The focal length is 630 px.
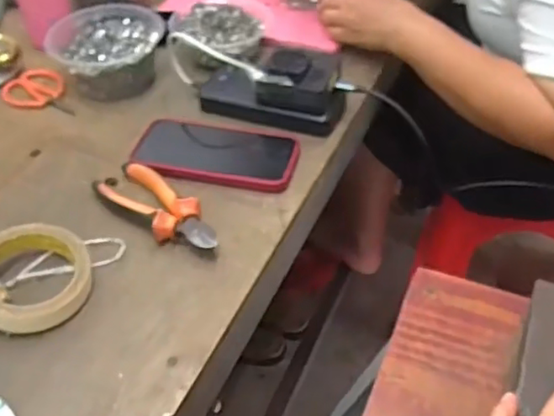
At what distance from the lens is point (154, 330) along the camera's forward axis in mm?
504

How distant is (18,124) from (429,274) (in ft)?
1.56

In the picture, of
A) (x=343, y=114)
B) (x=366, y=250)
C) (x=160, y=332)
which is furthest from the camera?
(x=366, y=250)

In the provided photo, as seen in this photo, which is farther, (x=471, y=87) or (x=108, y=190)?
(x=471, y=87)

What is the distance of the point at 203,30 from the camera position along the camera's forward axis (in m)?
0.77

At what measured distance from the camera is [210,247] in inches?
21.49

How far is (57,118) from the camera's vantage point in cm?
70.8

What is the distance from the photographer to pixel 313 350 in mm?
1146

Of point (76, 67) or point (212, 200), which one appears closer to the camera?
point (212, 200)

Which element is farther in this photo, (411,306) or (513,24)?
(513,24)

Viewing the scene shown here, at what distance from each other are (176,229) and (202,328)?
98mm

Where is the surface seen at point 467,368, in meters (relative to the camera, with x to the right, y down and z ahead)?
(0.154, 0.129, 0.514)

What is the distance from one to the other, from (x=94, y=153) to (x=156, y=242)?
150 mm

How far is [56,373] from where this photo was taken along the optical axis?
0.47 meters

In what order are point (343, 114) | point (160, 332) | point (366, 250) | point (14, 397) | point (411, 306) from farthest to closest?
point (366, 250), point (343, 114), point (411, 306), point (160, 332), point (14, 397)

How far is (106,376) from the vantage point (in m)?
0.47

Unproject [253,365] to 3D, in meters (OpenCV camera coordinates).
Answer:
(-0.047, 0.312, 1.243)

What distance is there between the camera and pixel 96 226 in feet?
1.92

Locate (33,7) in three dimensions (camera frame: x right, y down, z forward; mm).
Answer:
(-306, -251, 777)

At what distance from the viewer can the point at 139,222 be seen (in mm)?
597

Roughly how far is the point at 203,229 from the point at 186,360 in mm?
124

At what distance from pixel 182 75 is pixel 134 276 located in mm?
285

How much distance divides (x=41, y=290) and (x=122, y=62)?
0.943 feet
